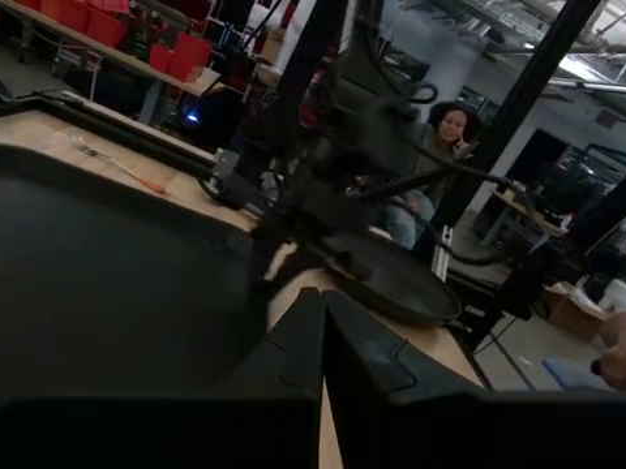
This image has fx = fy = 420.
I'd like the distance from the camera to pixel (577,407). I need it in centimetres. About 3.7 cm.
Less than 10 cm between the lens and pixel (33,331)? No.
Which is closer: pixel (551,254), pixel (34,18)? Pixel (551,254).
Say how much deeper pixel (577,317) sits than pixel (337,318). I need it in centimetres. About 397.5 cm.
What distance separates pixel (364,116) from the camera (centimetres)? About 40.9 cm.
